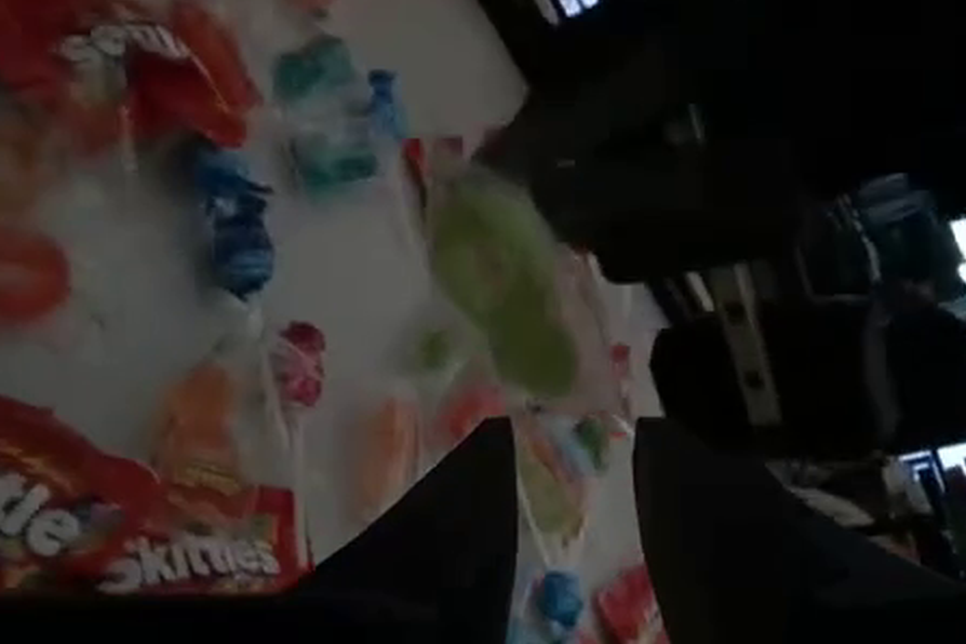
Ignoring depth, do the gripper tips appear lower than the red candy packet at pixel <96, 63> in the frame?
yes
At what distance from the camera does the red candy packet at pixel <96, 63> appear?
roughly 198 mm
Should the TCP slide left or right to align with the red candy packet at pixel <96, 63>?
left
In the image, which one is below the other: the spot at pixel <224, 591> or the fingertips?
the spot at pixel <224, 591>
